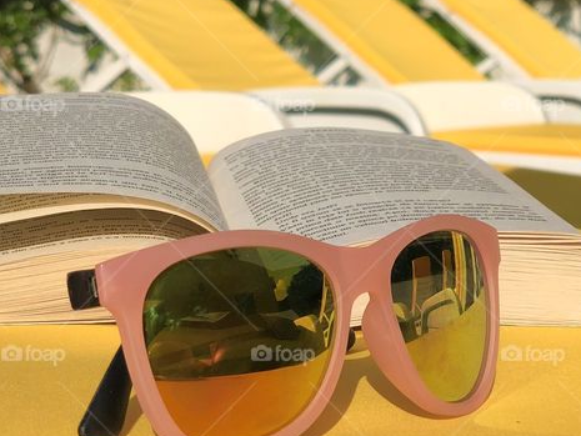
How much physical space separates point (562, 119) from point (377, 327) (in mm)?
2986

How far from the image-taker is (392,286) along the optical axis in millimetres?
705

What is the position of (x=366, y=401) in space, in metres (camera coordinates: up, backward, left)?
(-0.12, -0.73, -0.05)

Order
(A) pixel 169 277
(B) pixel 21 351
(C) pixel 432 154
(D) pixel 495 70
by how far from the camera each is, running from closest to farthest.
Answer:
1. (A) pixel 169 277
2. (B) pixel 21 351
3. (C) pixel 432 154
4. (D) pixel 495 70

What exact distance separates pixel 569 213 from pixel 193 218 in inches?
42.0

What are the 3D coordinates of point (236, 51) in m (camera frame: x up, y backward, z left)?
(0.55, -3.72, 0.18)

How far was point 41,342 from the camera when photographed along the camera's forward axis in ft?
2.79

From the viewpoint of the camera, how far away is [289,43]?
20.5 feet

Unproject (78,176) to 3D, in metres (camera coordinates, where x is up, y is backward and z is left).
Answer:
(0.03, -0.90, 0.17)

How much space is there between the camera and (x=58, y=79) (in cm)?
641

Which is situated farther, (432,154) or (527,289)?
(432,154)

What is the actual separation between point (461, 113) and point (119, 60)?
3.34ft

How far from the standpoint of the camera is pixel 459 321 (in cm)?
74

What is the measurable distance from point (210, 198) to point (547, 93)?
258 centimetres

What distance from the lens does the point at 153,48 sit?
127 inches

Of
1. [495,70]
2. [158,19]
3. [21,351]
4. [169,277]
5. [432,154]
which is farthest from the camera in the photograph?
[495,70]

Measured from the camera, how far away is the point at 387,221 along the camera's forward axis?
2.94 ft

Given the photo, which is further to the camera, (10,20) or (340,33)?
(10,20)

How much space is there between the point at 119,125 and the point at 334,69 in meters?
2.97

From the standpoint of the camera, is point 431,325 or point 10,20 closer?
point 431,325

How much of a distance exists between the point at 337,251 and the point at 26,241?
0.33m

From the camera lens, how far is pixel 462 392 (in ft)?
2.34

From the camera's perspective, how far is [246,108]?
2202 millimetres
